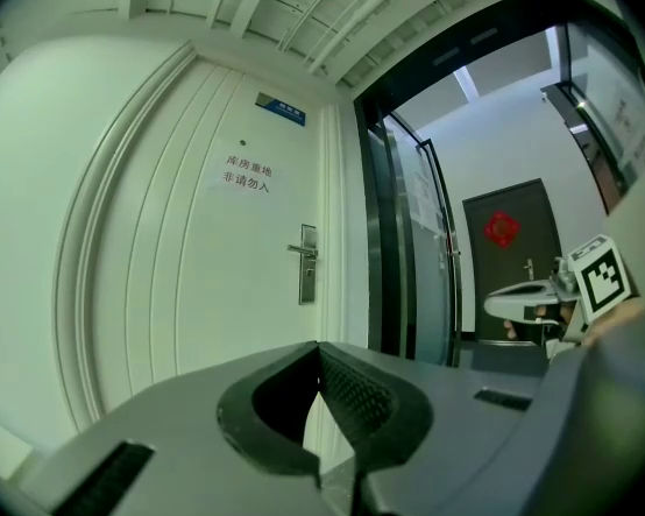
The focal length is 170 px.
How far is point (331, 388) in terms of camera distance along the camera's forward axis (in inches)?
3.52

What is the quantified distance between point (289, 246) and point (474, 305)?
3990mm

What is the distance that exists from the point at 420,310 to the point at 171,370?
3.753ft

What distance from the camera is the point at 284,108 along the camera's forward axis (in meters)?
0.81

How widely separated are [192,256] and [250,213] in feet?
0.85

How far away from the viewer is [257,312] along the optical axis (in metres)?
0.58

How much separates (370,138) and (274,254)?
1115mm

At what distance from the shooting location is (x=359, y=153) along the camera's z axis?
43.61 inches

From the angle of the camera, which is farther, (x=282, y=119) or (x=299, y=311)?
(x=282, y=119)

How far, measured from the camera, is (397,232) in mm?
913

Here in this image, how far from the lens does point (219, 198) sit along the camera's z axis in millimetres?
556

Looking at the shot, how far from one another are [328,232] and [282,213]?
227 mm

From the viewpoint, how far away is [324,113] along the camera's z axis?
988 mm

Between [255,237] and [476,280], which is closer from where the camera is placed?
[255,237]

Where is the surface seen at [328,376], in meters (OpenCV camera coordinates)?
(0.004, 0.069, 0.092)

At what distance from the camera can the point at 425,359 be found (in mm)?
923

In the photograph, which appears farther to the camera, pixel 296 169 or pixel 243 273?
pixel 296 169

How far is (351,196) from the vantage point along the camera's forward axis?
37.37 inches

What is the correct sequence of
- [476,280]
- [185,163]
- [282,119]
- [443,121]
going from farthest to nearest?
[443,121] > [476,280] > [282,119] > [185,163]

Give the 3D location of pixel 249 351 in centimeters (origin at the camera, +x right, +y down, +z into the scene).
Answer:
(-24.9, 32.3, 54.0)

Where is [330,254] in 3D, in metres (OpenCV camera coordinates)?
(0.034, -0.015, 0.779)

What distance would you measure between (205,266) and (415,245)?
102.5cm

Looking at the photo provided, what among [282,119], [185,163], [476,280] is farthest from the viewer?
[476,280]
